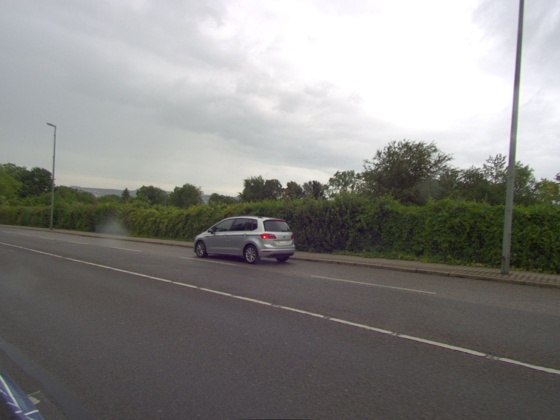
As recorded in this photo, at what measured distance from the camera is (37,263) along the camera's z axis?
10885 mm

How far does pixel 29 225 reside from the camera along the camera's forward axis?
4389 centimetres

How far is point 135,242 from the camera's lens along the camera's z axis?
22173 mm

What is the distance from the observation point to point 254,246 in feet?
37.0

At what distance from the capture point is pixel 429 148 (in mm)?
17427

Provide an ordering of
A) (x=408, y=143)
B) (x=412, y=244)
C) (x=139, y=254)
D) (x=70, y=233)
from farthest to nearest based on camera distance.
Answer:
1. (x=70, y=233)
2. (x=408, y=143)
3. (x=139, y=254)
4. (x=412, y=244)

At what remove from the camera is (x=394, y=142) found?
62.6ft

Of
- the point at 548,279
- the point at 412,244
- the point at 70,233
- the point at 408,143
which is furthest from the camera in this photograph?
the point at 70,233

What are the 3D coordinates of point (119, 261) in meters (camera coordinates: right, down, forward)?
(-5.26, 1.66, 11.48)

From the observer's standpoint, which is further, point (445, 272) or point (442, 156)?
point (442, 156)

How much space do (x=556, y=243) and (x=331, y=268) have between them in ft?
21.3

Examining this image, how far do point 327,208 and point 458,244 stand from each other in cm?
551

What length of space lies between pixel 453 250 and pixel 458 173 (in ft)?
20.6

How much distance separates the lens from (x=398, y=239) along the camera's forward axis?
1352 cm

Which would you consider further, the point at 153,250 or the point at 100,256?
the point at 153,250

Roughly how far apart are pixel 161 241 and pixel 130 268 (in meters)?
13.4

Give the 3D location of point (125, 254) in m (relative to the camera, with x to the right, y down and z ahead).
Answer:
(-6.35, 1.79, 14.35)

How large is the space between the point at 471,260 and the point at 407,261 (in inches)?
79.1

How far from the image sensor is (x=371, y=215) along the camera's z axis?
14187 millimetres

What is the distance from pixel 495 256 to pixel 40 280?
41.9ft

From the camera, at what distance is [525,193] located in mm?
59924

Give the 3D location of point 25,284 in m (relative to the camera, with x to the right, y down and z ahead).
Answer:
(-5.52, 1.57, 7.57)

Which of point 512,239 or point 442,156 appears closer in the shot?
point 512,239
